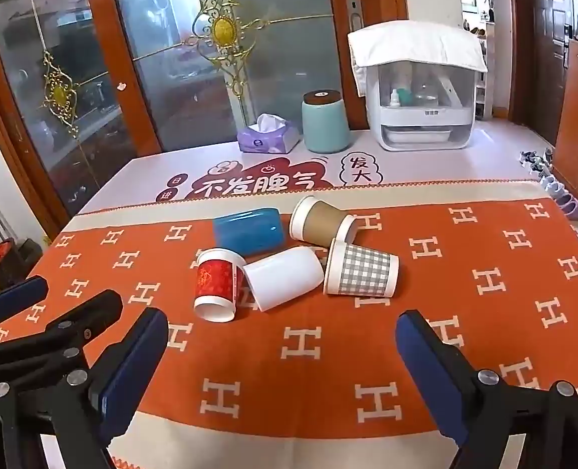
- Give me the range from the camera to the surface at column 291, row 110. Use m. Answer in JSON.
- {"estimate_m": 0.860}
- i need the depth for the surface at column 332, row 321
Use m. Answer in JSON.
- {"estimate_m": 0.371}
- If I'm looking through this camera, how far away is the surface at column 33, row 154, in m? Answer in JSON.
- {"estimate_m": 0.980}
- What's the depth to the surface at column 377, row 148, in m? Answer in JSON.
- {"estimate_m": 0.713}
- Distance of the surface at column 92, row 301 from the lens, in m? Answer in JSON.
- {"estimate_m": 0.137}
- Find the distance between the surface at column 462, row 86 and the camera. Use m. Answer in JSON.
- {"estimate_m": 0.558}
